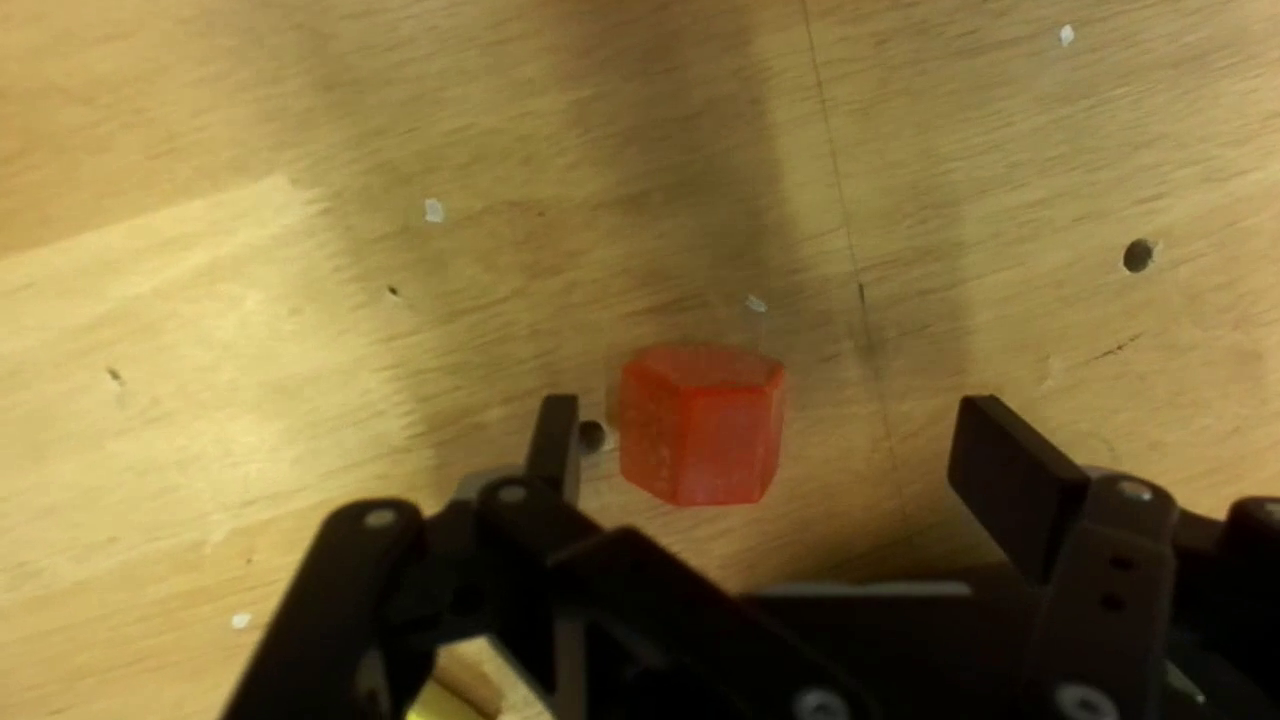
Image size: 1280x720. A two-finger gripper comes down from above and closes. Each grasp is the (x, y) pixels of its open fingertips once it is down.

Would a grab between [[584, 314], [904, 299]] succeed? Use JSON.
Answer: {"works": false, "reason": "slips"}

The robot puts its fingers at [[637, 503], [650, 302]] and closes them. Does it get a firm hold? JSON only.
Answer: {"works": true}

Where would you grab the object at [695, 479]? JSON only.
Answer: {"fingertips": [[521, 391], [827, 414]]}

